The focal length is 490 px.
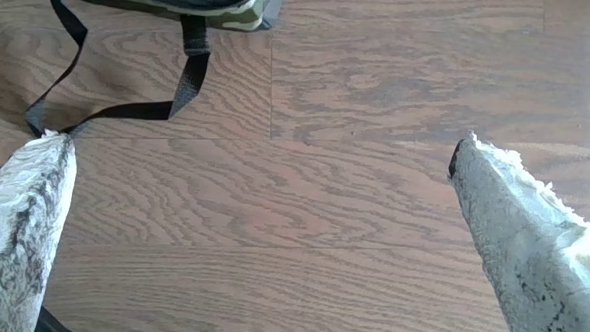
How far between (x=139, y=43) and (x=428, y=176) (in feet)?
1.245

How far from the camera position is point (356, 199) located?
60.1 centimetres

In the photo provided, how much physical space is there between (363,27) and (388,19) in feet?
0.099

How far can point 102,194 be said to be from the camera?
572mm

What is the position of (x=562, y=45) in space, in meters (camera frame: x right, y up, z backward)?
(0.310, 0.141, -0.631)

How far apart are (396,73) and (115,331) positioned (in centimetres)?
45.6

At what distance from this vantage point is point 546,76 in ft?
2.062

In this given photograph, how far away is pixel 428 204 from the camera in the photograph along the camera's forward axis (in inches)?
23.97

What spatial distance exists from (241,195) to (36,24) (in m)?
0.327

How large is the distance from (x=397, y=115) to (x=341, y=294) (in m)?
0.221

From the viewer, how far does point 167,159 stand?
582 millimetres

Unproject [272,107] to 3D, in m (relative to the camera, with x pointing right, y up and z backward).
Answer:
(-0.027, 0.069, -0.596)

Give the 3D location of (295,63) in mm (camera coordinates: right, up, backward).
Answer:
(-1, 121, -601)

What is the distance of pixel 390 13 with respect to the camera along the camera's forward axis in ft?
2.013

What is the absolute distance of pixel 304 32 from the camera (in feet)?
1.982

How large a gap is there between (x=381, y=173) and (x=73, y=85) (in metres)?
0.385

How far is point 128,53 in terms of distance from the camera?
0.581m

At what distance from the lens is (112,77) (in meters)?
0.578
